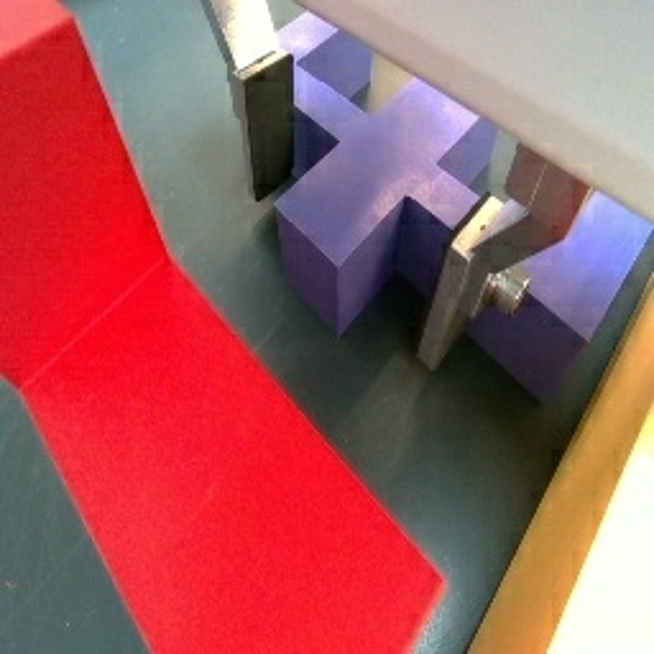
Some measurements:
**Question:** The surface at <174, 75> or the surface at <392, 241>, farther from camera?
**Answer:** The surface at <174, 75>.

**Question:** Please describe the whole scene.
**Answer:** A gripper with two metal fingers reaches around a purple block with a cross-like shape on a dark blue-green surface. A large red angular piece fills the left side and bottom of the view. A yellow-orange object with a bright, pale top is at the lower right, and a grey piece crosses the upper right corner.

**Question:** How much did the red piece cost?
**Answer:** I can't tell its price from the photo.

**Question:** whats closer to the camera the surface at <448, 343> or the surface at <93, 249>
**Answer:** The surface at <93, 249>.

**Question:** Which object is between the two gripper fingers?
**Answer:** The purple cross-shaped block.

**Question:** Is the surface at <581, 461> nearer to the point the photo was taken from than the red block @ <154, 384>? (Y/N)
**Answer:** N.

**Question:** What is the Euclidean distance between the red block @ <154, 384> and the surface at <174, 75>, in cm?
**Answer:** 20.4 cm.

